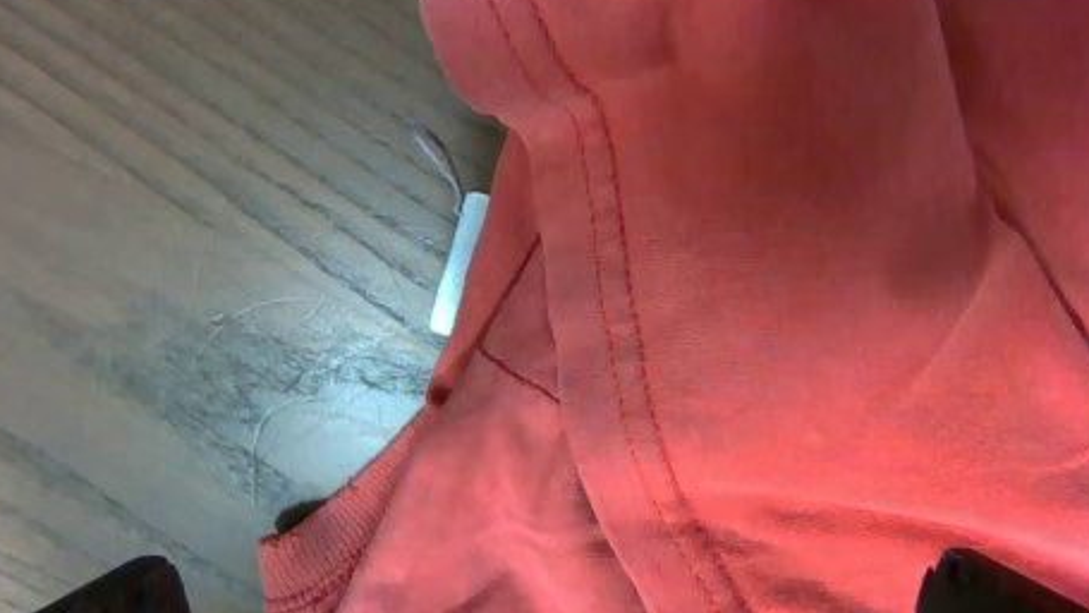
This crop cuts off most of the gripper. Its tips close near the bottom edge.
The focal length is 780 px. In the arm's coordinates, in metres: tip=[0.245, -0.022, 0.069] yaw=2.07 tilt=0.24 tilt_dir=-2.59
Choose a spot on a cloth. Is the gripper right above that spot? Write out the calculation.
Cloth: at (886, 322)
Spot straight below the gripper: (554, 396)
Offset right in the picture ≈ 0.069 m
Offset up in the picture ≈ 0.019 m
Picture right, in the arm's axes = (cos(yaw), sin(yaw)) = (cos(2.07), sin(2.07)) = (-0.479, 0.878)
Picture up, in the arm's axes = (-sin(yaw), cos(yaw)) = (-0.878, -0.479)
Move = offset right · picture right + offset up · picture up = 0.069 · (-0.479, 0.878) + 0.019 · (-0.878, -0.479) = (-0.050, 0.051) m
Target = tip + move = (0.245, -0.022) + (-0.050, 0.051) = (0.195, 0.029) m
Distance to move = √((-0.050)² + 0.051²) = 0.071 m
Lined up (within 0.02 m)? 0.071 ≥ 0.02, so no
